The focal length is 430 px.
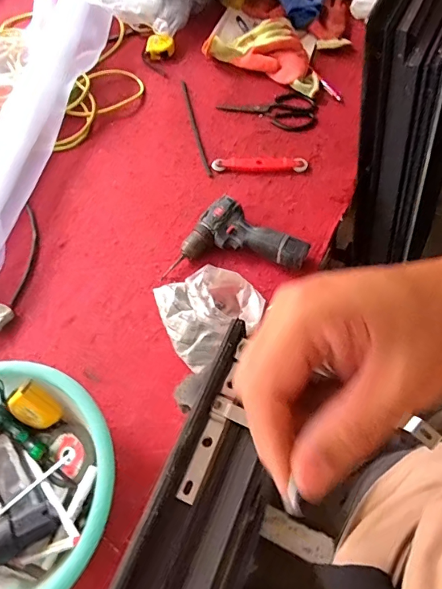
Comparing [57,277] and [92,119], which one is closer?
[57,277]

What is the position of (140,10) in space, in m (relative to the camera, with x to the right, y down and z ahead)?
(-0.209, -0.737, 1.124)

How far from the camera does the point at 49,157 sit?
93.9 centimetres

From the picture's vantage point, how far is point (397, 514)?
17.41 inches

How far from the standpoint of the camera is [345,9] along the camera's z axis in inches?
46.87

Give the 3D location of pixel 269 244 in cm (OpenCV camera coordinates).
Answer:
(8.5, -9.0, 76.9)

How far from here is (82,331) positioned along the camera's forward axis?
0.748 metres

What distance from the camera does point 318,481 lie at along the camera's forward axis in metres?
0.191

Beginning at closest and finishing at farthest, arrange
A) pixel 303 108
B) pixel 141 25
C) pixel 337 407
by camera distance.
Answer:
1. pixel 337 407
2. pixel 303 108
3. pixel 141 25

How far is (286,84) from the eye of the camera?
1.034 m

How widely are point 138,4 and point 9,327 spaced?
90.4 cm

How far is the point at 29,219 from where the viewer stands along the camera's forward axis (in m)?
0.857

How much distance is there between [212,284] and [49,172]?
18.39 inches

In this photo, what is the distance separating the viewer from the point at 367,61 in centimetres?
69.5

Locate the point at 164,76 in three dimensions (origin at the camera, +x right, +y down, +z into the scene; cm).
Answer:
(-14.3, -54.9, 108.9)

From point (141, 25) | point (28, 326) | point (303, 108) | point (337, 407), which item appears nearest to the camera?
point (337, 407)

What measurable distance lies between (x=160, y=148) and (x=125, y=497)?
70.4 centimetres

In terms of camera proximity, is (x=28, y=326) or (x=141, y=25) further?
(x=141, y=25)

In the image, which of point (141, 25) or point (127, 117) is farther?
point (141, 25)

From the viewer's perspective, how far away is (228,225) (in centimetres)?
78.8

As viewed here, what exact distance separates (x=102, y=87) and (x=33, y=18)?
0.284m

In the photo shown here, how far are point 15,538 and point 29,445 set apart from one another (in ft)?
0.410

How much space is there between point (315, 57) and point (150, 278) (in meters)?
0.769
